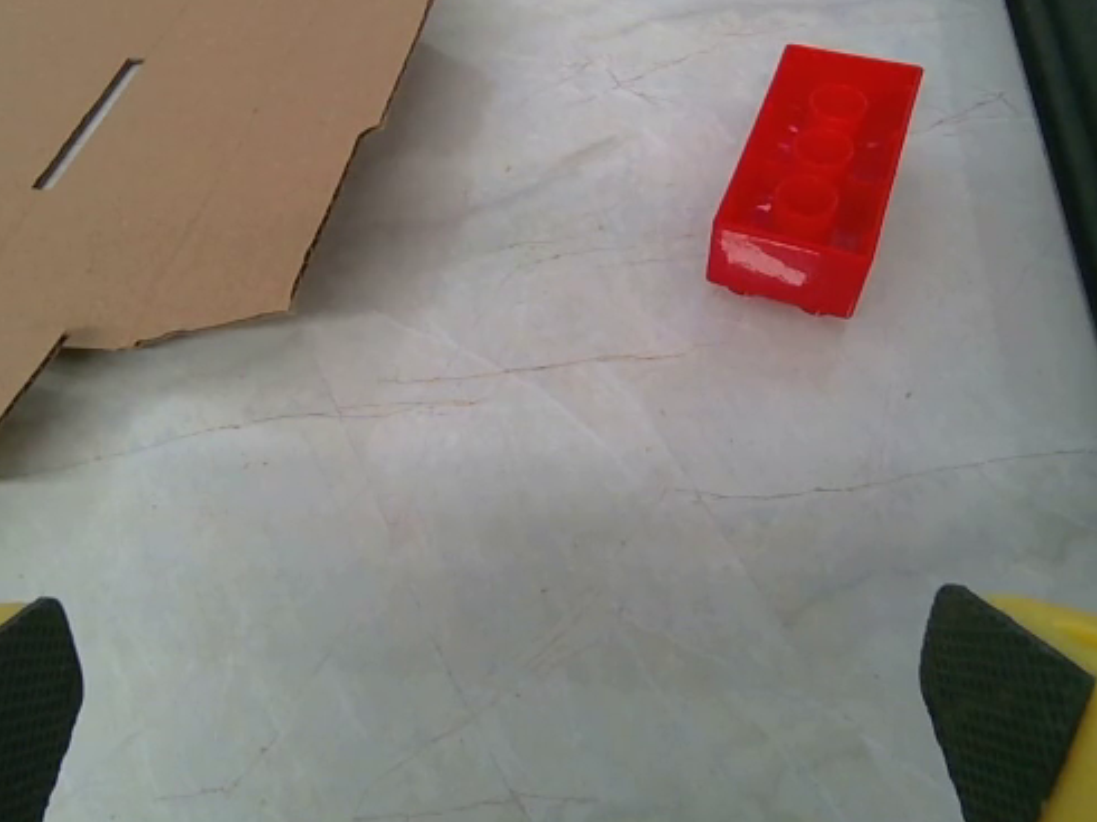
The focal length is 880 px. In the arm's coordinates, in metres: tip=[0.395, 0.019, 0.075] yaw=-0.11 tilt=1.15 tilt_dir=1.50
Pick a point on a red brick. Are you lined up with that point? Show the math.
Red brick: at (816, 182)
Going straight down, the gripper lands at: (536, 778)
Offset right in the image ≈ 0.065 m
Offset up in the image ≈ 0.107 m
Image right, in the arm's axes = (cos(yaw), sin(yaw)) = (cos(-0.11), sin(-0.11)) = (0.994, -0.110)
Image up, in the arm's axes = (-sin(yaw), cos(yaw)) = (0.110, 0.994)
Move = offset right · image right + offset up · image up = 0.065 · (0.994, -0.110) + 0.107 · (0.110, 0.994) = (0.076, 0.099) m
Goal = tip + move = (0.395, 0.019) + (0.076, 0.099) = (0.471, 0.118) m
Length of the move = √(0.076² + 0.099²) = 0.125 m
Lined up (within 0.02 m)? 0.125 ≥ 0.02, so no
